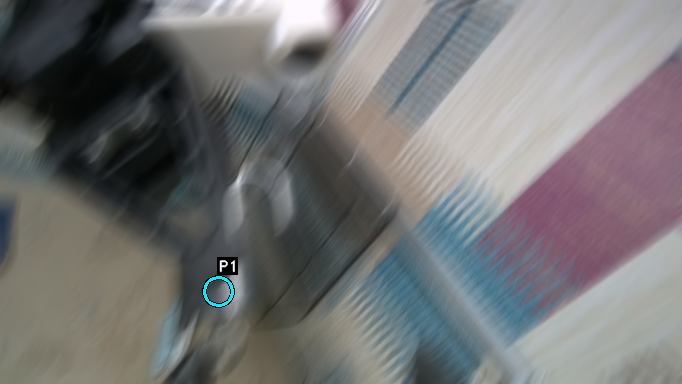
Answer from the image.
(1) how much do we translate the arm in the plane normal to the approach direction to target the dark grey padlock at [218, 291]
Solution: Left: 0.036 m, up: 0.002 m.
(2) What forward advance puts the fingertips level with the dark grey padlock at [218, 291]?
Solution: 0.028 m.
